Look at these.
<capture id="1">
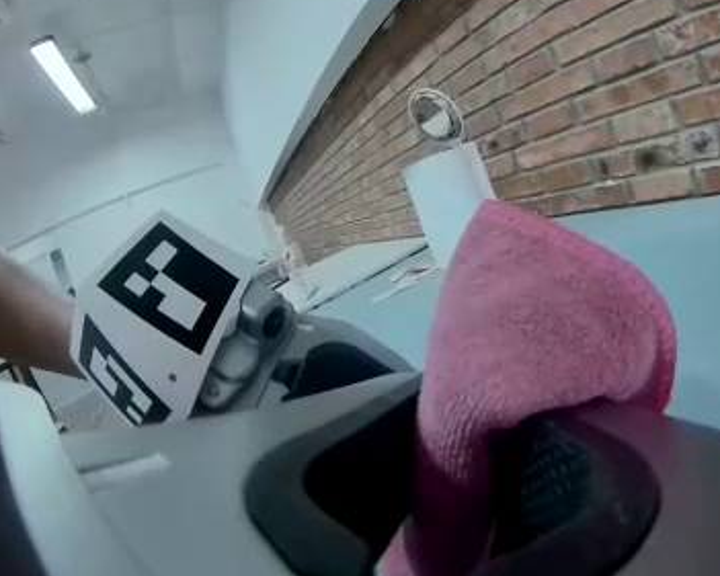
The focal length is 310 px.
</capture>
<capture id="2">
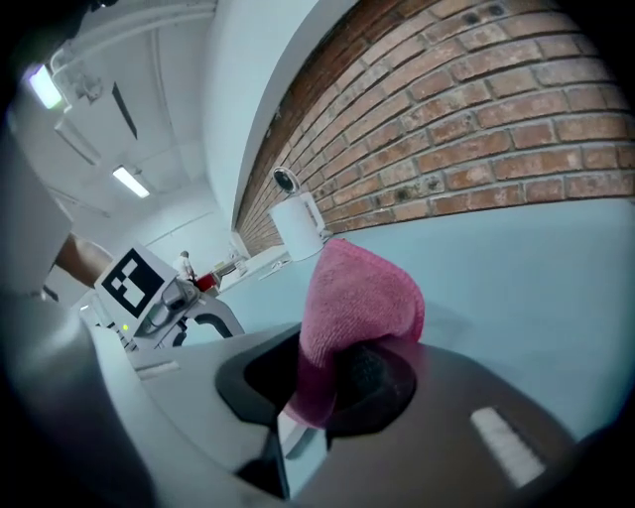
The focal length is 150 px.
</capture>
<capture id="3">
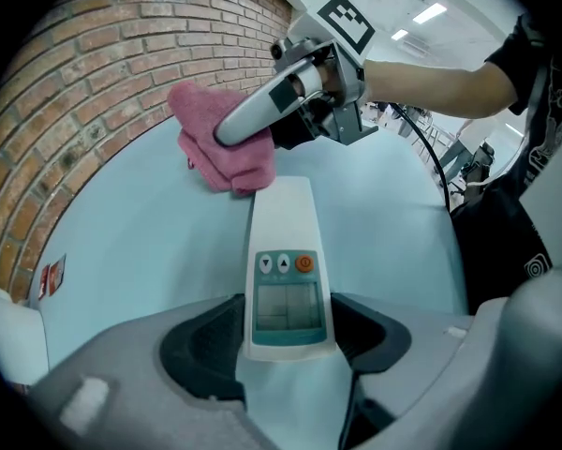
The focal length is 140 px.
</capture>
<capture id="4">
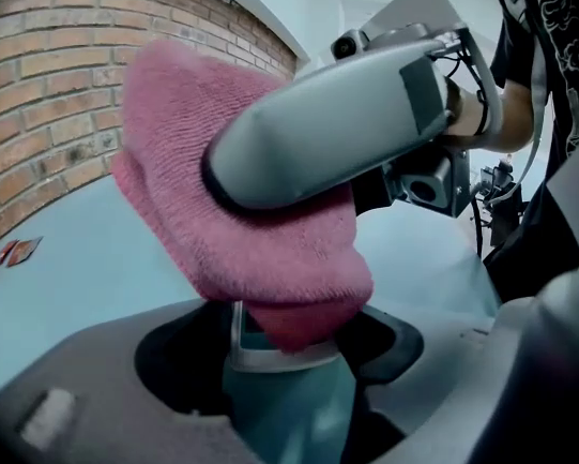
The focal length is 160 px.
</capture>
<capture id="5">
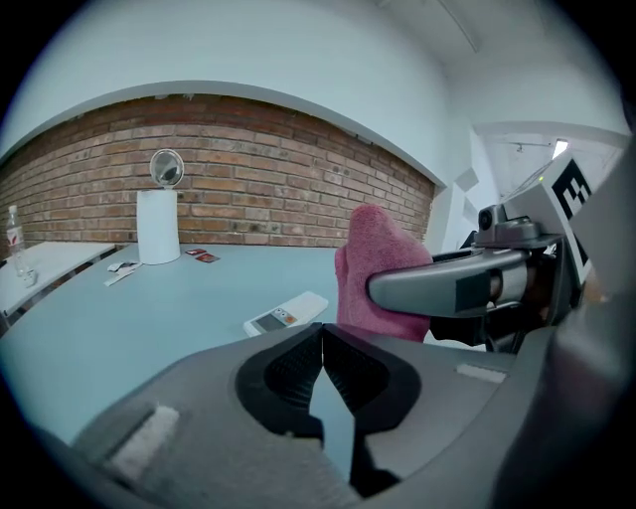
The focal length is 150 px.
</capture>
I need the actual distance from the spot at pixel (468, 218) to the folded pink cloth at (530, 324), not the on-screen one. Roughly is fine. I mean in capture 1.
Roughly 0.50 m in a straight line.
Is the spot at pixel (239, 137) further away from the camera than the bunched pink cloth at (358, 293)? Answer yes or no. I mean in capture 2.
yes
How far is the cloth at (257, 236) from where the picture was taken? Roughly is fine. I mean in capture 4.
Estimated at 0.06 m.
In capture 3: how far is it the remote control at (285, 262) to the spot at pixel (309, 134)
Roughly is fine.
Straight line: 0.15 m.
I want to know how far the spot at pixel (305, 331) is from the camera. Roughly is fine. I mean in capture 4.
0.07 m, roughly.
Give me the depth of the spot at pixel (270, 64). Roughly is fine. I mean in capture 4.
Approximately 0.69 m.
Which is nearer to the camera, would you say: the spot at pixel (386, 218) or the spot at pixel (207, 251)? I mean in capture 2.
The spot at pixel (386, 218) is closer.
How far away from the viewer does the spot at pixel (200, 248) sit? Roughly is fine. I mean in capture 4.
I'd estimate 0.05 m.
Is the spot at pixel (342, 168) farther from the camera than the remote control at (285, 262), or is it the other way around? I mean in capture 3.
The more distant is the spot at pixel (342, 168).
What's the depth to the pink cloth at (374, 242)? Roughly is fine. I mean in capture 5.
Around 0.11 m.
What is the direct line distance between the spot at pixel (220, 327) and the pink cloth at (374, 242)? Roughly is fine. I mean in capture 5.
About 0.25 m.
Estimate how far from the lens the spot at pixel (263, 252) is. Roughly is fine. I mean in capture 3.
It's roughly 0.10 m from the lens.
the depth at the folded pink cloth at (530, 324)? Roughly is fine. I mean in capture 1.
It's 0.08 m away.
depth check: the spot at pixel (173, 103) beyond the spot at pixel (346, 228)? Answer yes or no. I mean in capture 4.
no
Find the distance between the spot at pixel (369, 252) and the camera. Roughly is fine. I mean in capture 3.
0.13 m, roughly.
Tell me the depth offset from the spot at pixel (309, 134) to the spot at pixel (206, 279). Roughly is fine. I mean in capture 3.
Something like -0.05 m.
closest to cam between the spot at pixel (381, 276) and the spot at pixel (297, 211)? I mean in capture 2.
That's the spot at pixel (381, 276).
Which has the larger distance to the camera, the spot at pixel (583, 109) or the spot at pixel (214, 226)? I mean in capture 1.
The spot at pixel (214, 226) is further away.
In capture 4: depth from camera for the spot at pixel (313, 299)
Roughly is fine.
That's 0.06 m.
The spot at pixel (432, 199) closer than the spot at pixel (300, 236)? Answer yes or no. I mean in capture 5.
no
